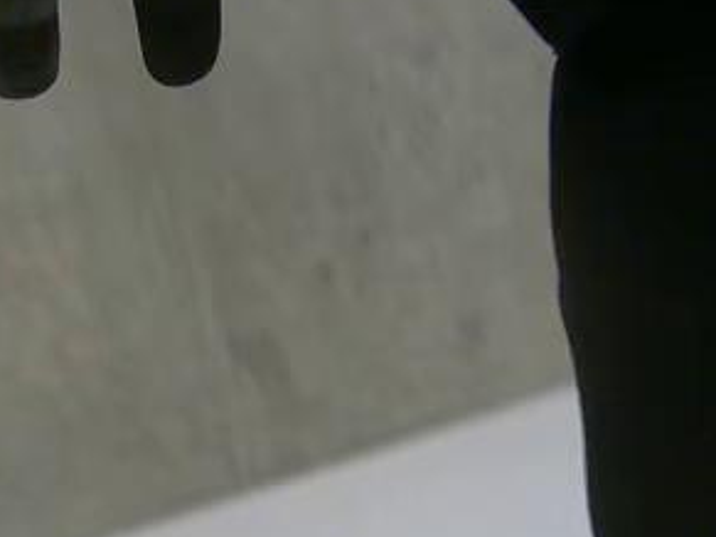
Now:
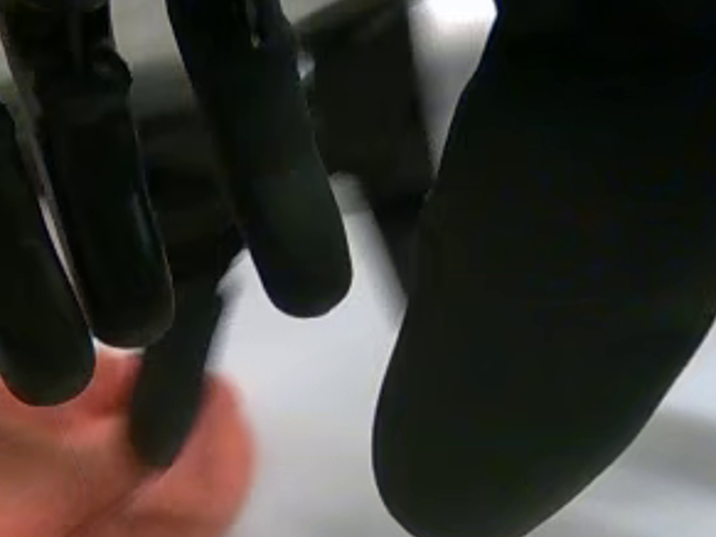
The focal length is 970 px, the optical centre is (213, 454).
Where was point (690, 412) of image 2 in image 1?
out of view
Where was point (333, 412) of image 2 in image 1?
out of view
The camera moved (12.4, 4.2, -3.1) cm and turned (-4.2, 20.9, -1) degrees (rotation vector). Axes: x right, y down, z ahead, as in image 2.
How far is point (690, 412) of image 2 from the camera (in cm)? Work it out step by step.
In image 1: out of view, so can't triangulate
Depth by eye ≈ 53.4 cm
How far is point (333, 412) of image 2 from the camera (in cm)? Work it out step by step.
In image 1: out of view, so can't triangulate
Depth by eye ≈ 57.2 cm
